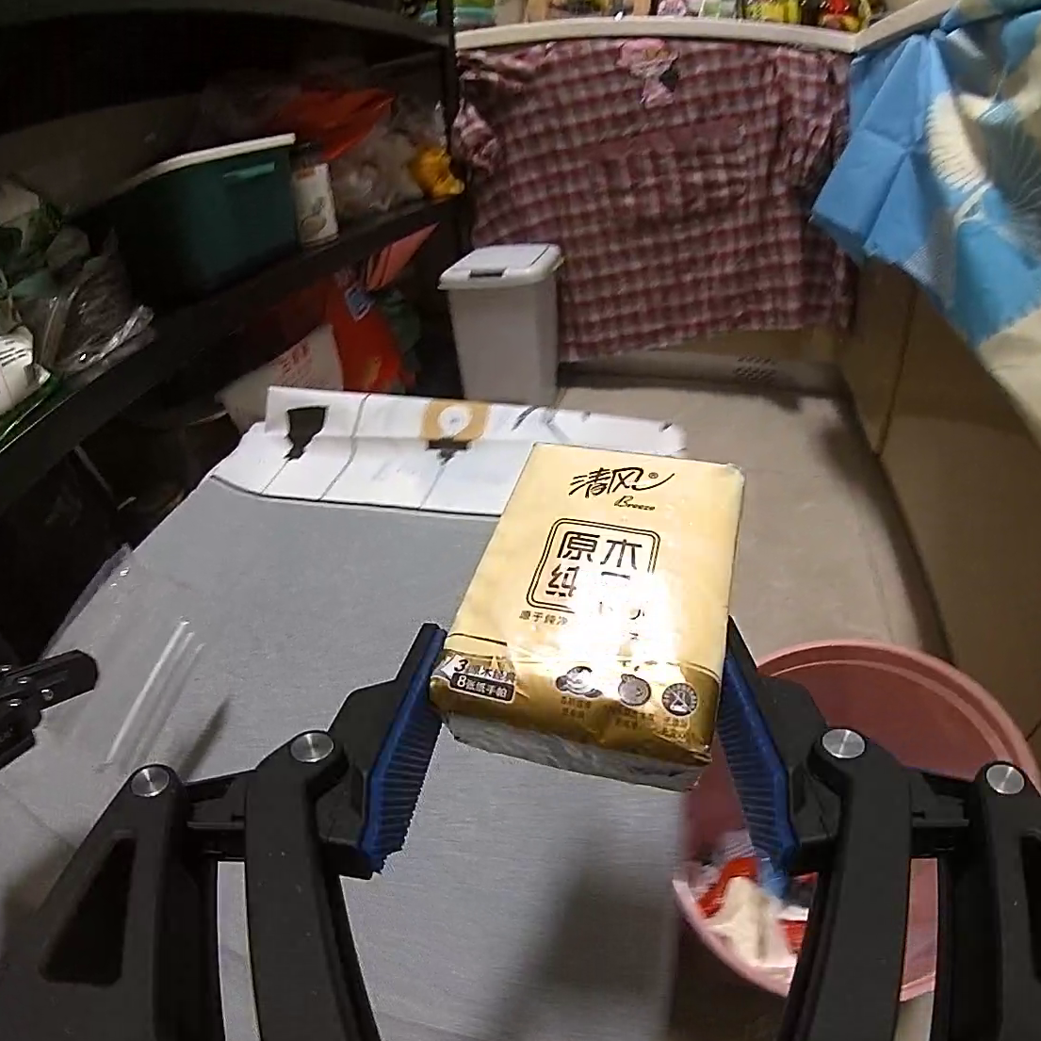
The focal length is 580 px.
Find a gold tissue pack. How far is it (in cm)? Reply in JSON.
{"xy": [600, 604], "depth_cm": 10.8}
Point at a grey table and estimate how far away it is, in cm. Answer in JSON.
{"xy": [275, 594], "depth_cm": 37.3}
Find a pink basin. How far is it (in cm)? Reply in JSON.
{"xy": [935, 726], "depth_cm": 33.7}
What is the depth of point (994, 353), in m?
0.370
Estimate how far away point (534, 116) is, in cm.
97.2
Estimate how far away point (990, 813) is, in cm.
5.4
